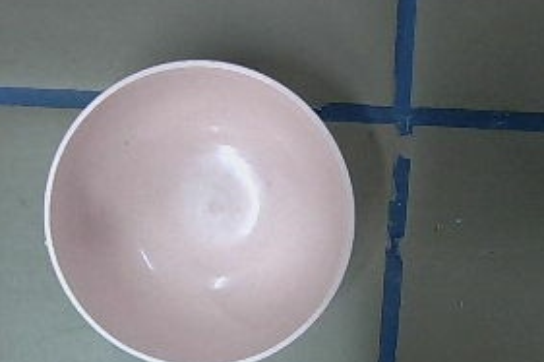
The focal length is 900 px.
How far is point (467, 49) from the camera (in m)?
0.48
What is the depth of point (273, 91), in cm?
41.7
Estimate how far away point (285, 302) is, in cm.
45.6
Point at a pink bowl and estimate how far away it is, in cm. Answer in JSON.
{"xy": [202, 215], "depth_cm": 48.5}
